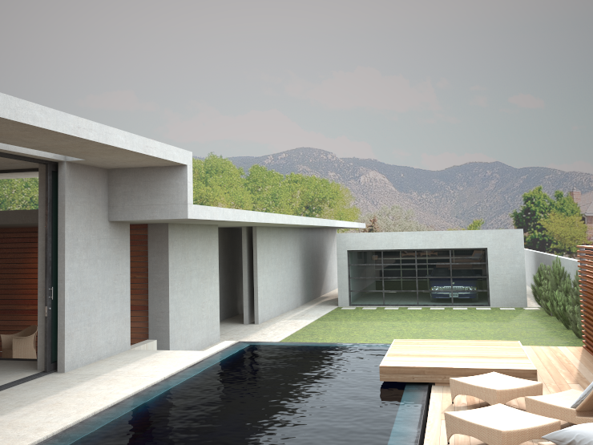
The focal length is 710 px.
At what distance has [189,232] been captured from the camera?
16251 mm

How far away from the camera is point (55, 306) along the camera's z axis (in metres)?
11.1

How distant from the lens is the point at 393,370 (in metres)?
9.73

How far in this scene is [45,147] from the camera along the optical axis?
937 centimetres

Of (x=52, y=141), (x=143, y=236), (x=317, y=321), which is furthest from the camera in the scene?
(x=317, y=321)

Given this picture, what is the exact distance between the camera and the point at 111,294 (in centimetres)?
1246

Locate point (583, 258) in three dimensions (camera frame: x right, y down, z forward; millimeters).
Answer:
(4941, 609, 12498)

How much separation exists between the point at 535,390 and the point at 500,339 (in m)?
9.97

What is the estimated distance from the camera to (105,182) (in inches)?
483

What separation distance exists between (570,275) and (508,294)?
4.81 m

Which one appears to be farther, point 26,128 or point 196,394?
point 196,394

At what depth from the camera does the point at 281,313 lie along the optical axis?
24.8m

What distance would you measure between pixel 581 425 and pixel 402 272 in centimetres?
2117

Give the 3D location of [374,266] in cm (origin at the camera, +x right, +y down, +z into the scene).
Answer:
(295, 166, 2723)

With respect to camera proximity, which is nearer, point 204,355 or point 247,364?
point 247,364

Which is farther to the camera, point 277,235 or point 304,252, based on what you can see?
point 304,252

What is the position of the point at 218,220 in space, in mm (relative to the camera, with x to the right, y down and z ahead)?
(-1507, -48, 13620)

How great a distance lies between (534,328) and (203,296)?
9267 millimetres

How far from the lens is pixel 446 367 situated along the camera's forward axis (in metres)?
9.58

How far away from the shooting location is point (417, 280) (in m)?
26.9

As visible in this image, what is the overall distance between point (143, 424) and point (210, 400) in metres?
1.25

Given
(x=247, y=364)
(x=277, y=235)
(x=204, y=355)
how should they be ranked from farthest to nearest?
(x=277, y=235), (x=204, y=355), (x=247, y=364)

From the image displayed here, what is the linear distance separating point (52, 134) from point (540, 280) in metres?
20.2
